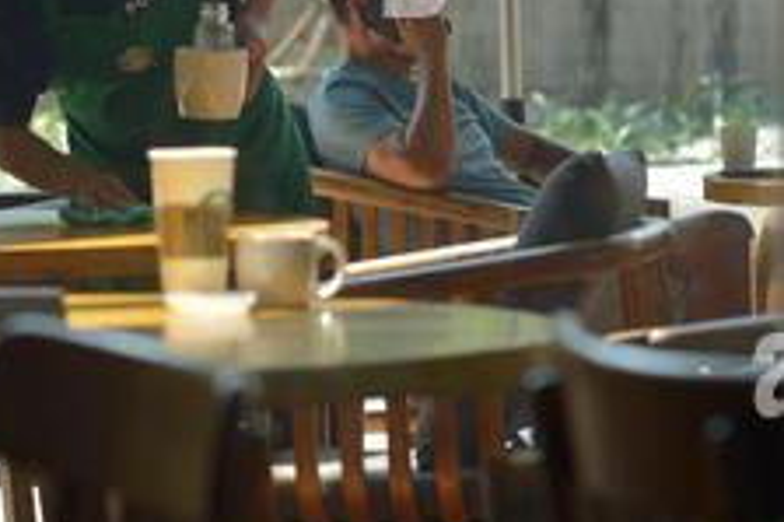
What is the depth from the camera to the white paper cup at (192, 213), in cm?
675.3
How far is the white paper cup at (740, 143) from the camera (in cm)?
1188.0
